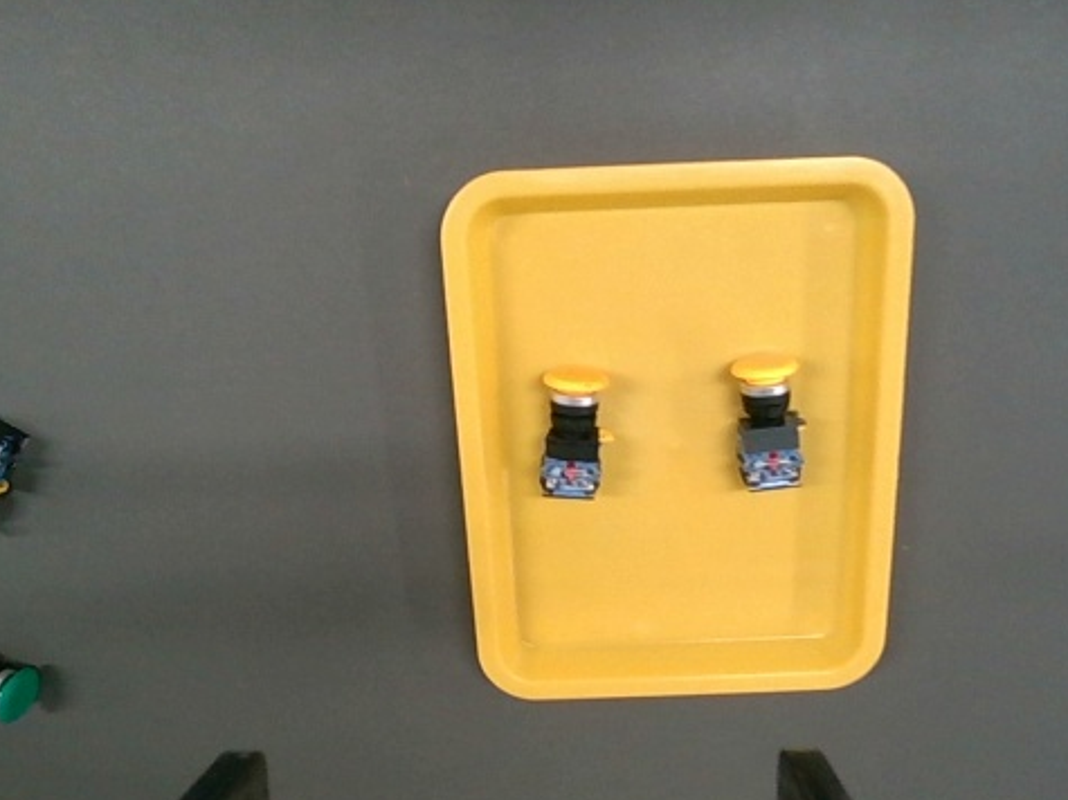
Question: For this image, determine the depth of the yellow-capped button seen at (765, 369). No need to be exact.
Answer: Depth: 51 centimeters.

Question: What's the actual width across the yellow tray seen at (684, 583)? No need to be exact.
Answer: About 26 centimeters.

Question: How far does the yellow tray seen at (684, 583) lie from the point of view of this shot? No need to be exact.
Answer: Close to 59 centimeters.

Question: Can you measure the yellow-capped button seen at (765, 369) to the yellow tray seen at (684, 583)? No need to be exact.
Answer: Estimated: 16 centimeters.

